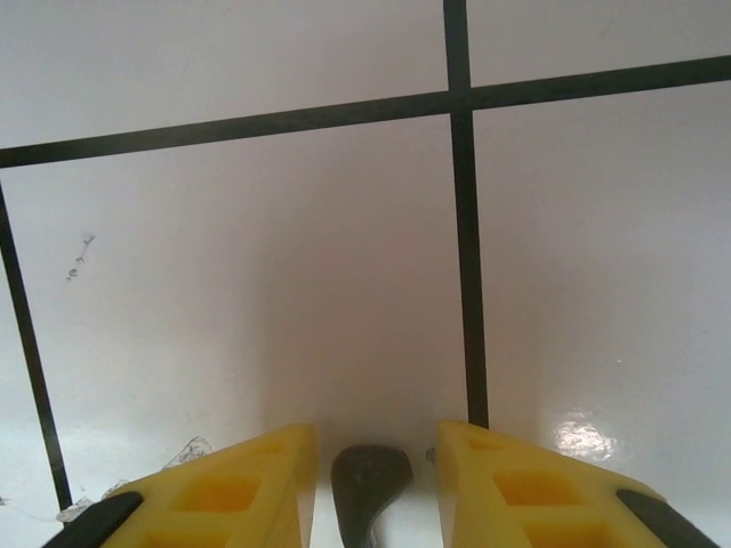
**Question:** Not the pixel distance, the real one: how far is the spot at (x=563, y=126) from the small black earbud at pixel (x=370, y=470)? Round it.
**Answer:** approximately 0.07 metres

**Question:** I'd like the distance from the camera to the small black earbud at pixel (x=370, y=470). Round it.
**Answer:** approximately 0.09 metres

**Question:** The spot at (x=596, y=29): less than 0.06 metres from camera?
**Answer:** no

**Question:** Give the depth of the spot at (x=387, y=70) relative to the camera. Round it.
**Answer:** approximately 0.08 metres

